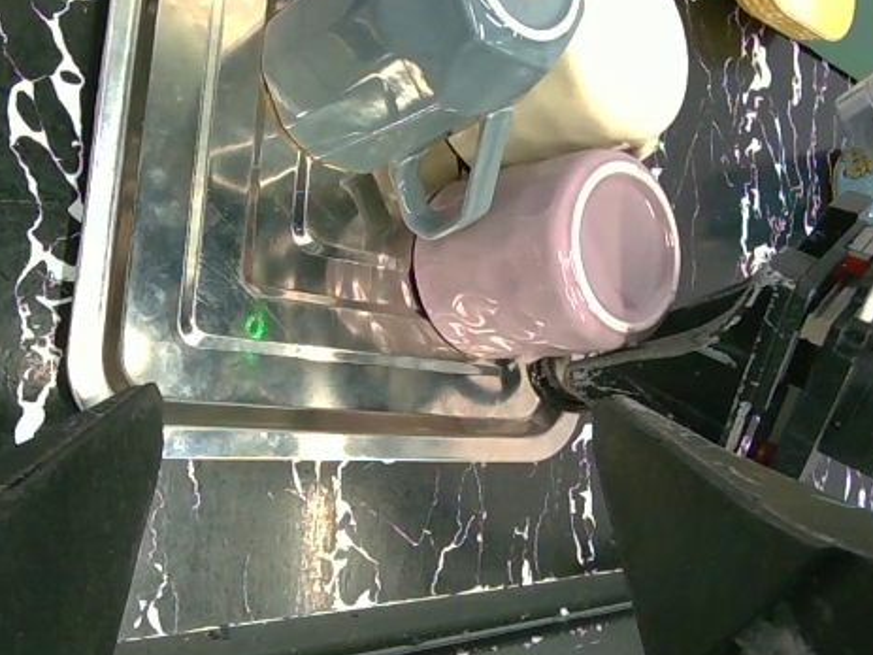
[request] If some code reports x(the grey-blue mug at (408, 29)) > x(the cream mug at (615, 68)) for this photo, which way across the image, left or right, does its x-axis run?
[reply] left
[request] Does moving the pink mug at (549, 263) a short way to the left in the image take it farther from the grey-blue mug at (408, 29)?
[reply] no
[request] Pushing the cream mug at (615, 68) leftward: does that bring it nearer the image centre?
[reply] yes
